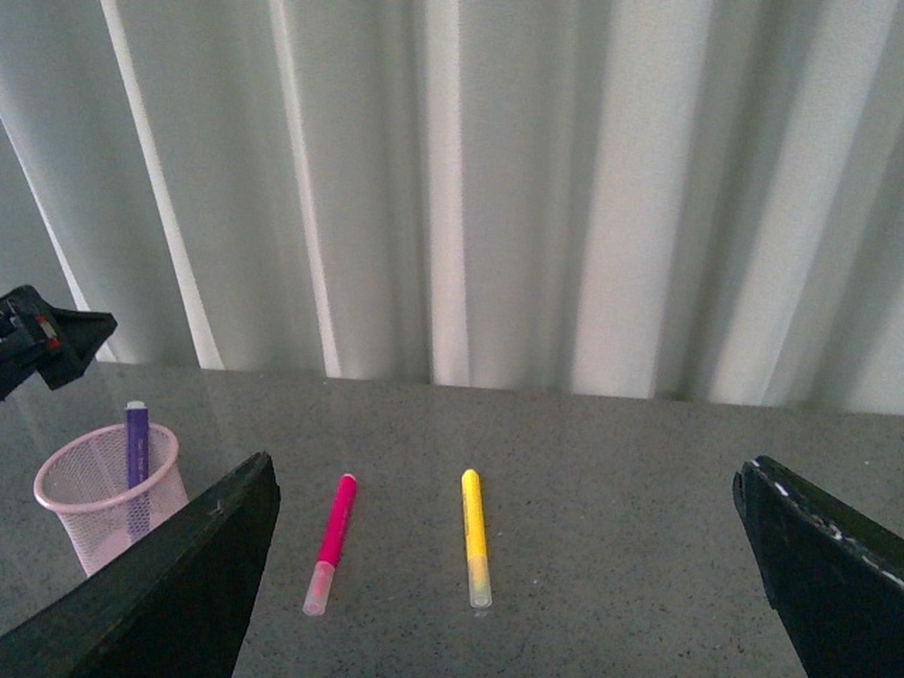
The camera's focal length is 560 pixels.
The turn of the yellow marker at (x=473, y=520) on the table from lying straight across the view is 88°.
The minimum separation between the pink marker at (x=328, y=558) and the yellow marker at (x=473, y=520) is 9.4 centimeters.
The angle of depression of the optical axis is 28°.
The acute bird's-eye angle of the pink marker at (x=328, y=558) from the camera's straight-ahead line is 3°.
